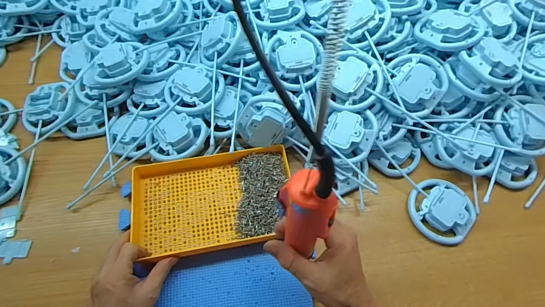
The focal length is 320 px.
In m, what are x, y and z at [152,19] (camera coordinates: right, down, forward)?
(-0.215, -0.240, 0.569)

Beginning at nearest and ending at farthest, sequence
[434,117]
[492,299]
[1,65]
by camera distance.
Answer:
[492,299], [434,117], [1,65]

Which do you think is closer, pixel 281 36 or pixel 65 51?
pixel 281 36

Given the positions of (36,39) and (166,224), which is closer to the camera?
(166,224)

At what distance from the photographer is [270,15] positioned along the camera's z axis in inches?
22.21

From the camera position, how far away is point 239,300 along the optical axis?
449 millimetres

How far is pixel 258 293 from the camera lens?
1.487 feet

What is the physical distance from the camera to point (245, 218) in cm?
48.2

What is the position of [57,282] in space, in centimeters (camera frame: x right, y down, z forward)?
(-31.3, 18.8, 46.1)

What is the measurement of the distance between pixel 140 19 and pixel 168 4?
0.193ft

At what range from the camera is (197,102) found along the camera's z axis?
0.532 meters

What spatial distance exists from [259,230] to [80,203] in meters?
0.292

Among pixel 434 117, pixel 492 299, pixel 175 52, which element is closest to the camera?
pixel 492 299

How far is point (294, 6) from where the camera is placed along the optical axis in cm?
56.6

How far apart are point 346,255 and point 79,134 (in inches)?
20.20

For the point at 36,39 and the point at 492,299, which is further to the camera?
the point at 36,39

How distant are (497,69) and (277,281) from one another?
0.469 metres

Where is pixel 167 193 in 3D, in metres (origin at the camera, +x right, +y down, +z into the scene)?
(-0.167, 0.064, 0.508)

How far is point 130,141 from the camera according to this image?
0.536 m

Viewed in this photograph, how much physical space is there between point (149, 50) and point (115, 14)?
11.4cm

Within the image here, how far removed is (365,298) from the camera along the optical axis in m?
0.319

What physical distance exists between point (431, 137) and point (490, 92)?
0.375ft

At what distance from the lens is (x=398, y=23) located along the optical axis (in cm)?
56.2
